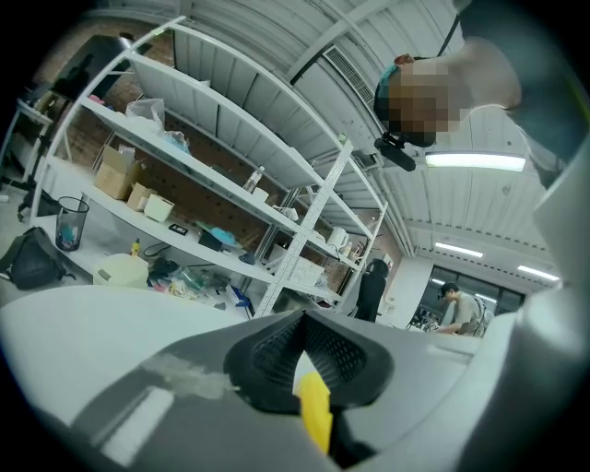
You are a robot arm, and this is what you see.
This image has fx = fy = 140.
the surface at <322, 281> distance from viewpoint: 1.35 m
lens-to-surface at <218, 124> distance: 0.80 m
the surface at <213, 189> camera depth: 1.08 m
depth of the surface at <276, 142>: 0.76 m
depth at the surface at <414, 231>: 3.21 m
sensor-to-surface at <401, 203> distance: 2.59 m
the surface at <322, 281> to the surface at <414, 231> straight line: 3.52 m
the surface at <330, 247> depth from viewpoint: 1.21 m
